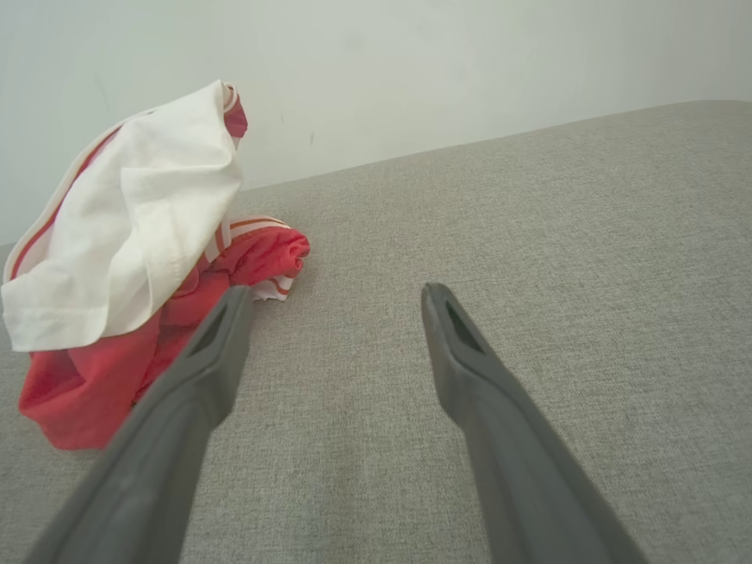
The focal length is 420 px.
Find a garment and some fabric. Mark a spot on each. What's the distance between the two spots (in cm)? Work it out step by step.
Garment: pixel (89, 381), depth ≈ 18.0 cm
Fabric: pixel (100, 261), depth ≈ 18.4 cm
Difference in the image plane ≈ 5.3 cm
Depth difference = 18.4 - 18.0 = 0.4 cm
Total distance = √(difference in the image plane² + depth difference²) = √(5.3² + 0.4²) = 5.3 cm
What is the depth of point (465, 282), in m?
0.24
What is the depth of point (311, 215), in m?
0.36
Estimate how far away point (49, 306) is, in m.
0.17
